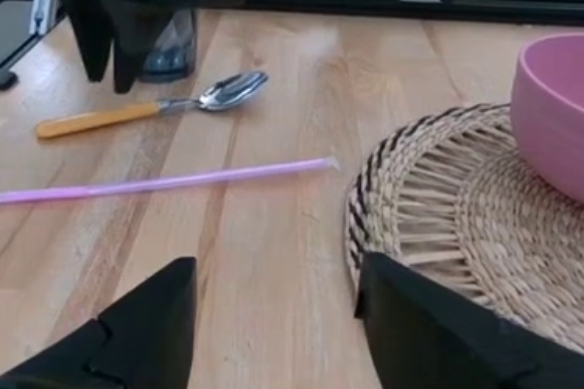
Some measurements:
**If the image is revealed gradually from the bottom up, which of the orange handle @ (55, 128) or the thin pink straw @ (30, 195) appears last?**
the orange handle

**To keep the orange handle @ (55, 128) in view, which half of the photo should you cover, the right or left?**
right

